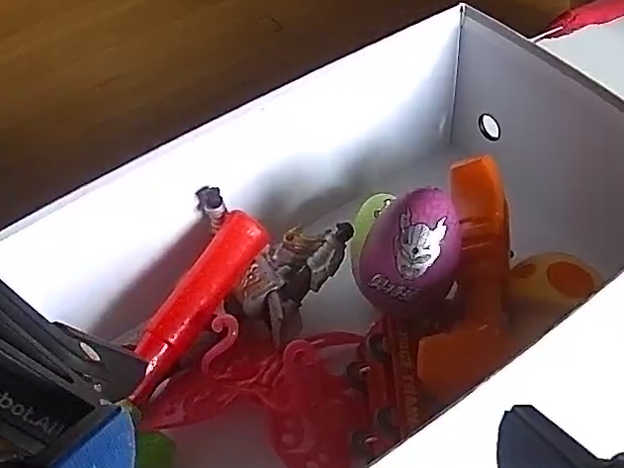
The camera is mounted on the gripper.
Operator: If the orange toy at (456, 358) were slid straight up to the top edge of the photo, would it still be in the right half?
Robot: yes
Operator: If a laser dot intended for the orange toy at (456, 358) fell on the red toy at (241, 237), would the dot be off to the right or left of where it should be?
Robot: left
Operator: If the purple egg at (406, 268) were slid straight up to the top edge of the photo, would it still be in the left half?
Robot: no
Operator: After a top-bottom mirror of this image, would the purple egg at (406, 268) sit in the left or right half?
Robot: right
